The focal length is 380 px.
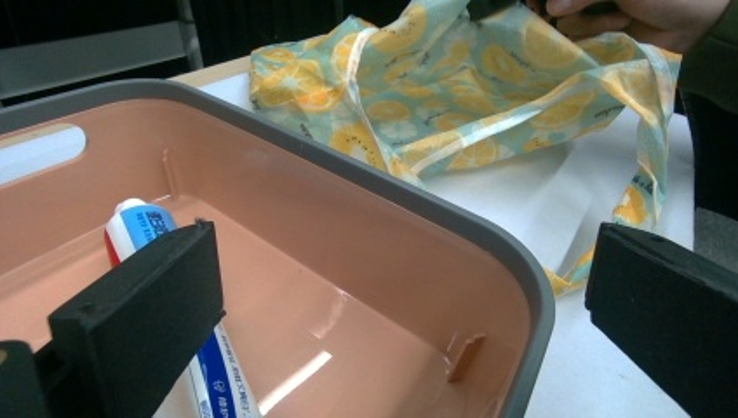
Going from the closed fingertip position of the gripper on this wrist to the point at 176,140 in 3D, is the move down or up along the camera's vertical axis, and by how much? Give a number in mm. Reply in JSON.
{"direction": "up", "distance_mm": 54}

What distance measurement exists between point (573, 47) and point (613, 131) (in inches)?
6.91

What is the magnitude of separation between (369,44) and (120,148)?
0.637 ft

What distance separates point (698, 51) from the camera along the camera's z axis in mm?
303

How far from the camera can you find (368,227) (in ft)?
0.640

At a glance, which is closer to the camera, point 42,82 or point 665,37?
point 665,37

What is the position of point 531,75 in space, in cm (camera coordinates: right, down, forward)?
(13.9, -11.4, 32.1)

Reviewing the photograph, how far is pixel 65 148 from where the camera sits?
1.066 feet

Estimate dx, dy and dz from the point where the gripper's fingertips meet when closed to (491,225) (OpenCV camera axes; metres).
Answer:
(0.041, -0.001, 0.041)

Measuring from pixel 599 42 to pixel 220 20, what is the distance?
62.16 inches

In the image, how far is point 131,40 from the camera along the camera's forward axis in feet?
4.809

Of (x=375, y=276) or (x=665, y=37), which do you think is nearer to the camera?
(x=375, y=276)

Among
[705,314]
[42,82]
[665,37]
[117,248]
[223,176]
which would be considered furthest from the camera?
[42,82]

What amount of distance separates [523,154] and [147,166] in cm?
32.3

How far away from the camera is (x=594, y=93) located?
281 mm

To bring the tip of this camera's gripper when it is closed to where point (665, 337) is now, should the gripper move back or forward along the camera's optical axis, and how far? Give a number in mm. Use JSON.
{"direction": "back", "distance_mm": 44}

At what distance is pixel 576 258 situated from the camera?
0.879 ft

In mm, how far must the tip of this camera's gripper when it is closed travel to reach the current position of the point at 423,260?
73

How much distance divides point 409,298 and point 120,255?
153mm

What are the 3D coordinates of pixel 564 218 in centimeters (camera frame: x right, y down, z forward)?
(15.7, 0.7, 30.2)

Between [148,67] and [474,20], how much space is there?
1.676 metres

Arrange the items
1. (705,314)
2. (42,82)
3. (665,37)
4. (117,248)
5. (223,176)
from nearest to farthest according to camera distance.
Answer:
1. (705,314)
2. (117,248)
3. (223,176)
4. (665,37)
5. (42,82)

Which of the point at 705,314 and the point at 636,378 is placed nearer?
the point at 705,314

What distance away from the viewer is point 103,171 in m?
0.240

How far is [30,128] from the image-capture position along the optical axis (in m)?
0.204

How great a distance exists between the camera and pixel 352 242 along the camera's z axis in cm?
20.8

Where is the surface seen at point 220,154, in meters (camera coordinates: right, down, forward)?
(-0.096, -0.036, 0.243)
